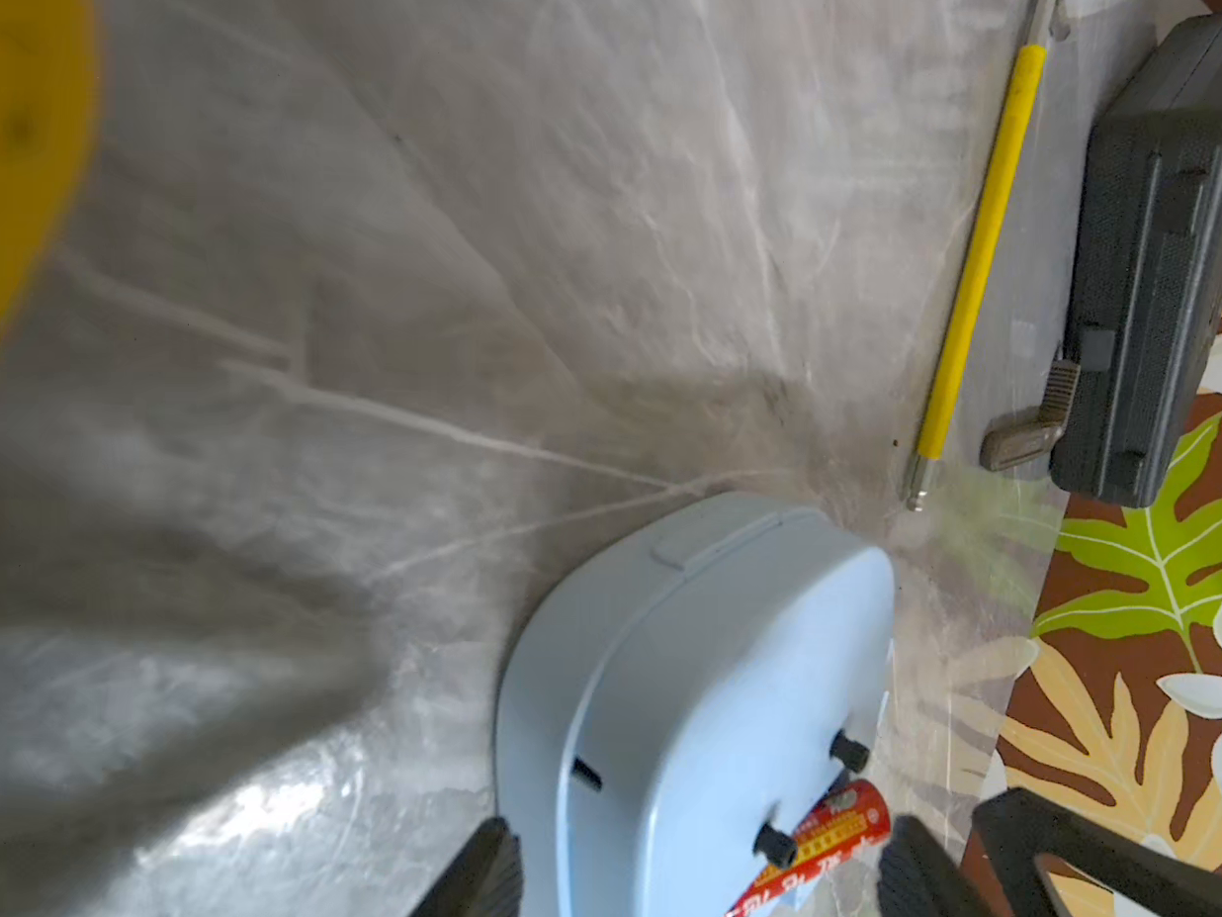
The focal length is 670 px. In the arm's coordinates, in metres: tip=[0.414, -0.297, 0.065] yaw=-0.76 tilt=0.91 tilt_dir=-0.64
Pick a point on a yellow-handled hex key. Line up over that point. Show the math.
Yellow-handled hex key: at (1049, 14)
Spot straight below the gripper: (631, 813)
Offset right in the picture ≈ 0.242 m
Offset up in the picture ≈ 0.142 m
Picture right, in the arm's axes = (cos(yaw), sin(yaw)) = (cos(-0.76), sin(-0.76)) = (0.725, -0.689)
Picture up, in the arm's axes = (-sin(yaw), cos(yaw)) = (0.689, 0.725)
Move = offset right × picture right + offset up × picture up = 0.242 × (0.725, -0.689) + 0.142 × (0.689, 0.725) = (0.273, -0.064) m
Goal = tip + move = (0.414, -0.297) + (0.273, -0.064) = (0.687, -0.361) m
Length of the move = √(0.273² + (-0.064)²) = 0.280 m
Lined up before the move (within 0.02 m)? 0.280 ≥ 0.02, so no
